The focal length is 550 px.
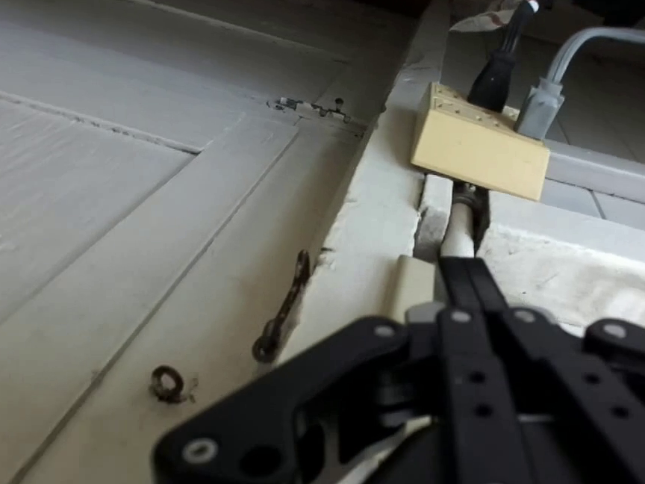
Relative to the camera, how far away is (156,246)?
0.330 meters

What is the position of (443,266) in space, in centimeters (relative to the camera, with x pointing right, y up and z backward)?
(3.5, -0.7, -15.7)

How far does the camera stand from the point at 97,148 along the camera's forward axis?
42.4 cm

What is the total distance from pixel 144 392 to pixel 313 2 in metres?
1.082

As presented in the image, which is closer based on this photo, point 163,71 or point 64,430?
point 64,430

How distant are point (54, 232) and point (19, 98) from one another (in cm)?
20.5

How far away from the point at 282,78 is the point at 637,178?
410mm

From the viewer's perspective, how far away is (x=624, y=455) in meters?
0.074

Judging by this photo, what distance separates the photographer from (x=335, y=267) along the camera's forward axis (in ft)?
0.813

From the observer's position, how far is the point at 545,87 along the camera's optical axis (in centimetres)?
34.2

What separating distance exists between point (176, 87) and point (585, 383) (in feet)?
1.782

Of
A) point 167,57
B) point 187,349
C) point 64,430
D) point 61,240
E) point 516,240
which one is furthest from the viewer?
point 167,57

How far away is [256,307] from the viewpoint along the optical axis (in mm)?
307

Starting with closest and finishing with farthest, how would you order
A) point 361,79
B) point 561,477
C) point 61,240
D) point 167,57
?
point 561,477
point 61,240
point 167,57
point 361,79

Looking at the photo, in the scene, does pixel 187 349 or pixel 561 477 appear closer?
pixel 561 477

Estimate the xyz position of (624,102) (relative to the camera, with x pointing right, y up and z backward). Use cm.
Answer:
(50.0, 23.1, -87.6)

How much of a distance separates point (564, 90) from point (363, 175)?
0.674 meters

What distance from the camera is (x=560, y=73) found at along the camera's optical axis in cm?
34.1

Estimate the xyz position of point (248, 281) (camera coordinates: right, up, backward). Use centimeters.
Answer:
(-4.3, -2.3, -32.4)

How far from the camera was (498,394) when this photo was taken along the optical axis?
9.1cm

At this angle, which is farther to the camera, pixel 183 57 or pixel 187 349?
pixel 183 57

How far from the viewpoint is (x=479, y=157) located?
0.344 metres
